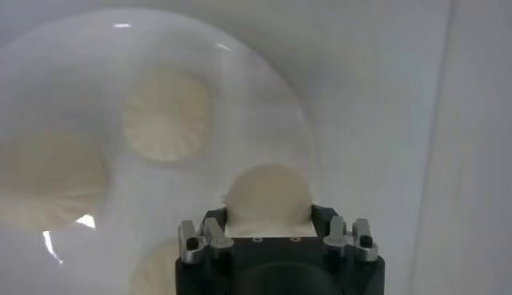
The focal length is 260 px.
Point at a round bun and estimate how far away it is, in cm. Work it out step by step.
Position in the image: (52, 167)
Edge pixels: (52, 132), (52, 229)
Apparent size = 229 - 132 = 97 px
Physical size ~ 8.3 cm
Distance = focal length * physical size / apparent size = 260 * 8.3 / 97 = 22.2 cm
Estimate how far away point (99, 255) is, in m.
0.237
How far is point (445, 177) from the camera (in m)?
0.344
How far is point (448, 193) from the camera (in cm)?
33.9
